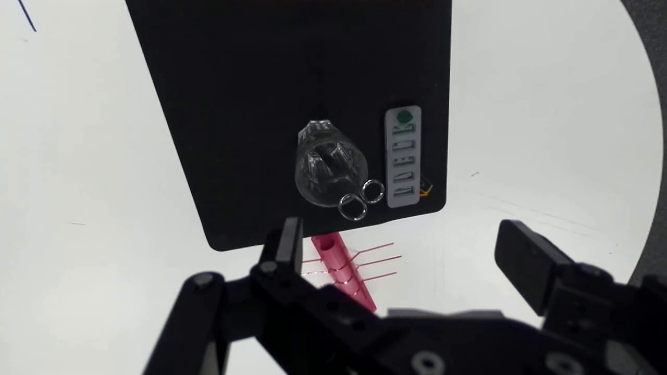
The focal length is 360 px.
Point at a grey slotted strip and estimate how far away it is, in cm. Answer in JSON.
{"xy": [403, 155], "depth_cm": 50.6}
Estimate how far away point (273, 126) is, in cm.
47.1
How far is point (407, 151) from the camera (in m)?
0.50
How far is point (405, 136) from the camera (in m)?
0.49
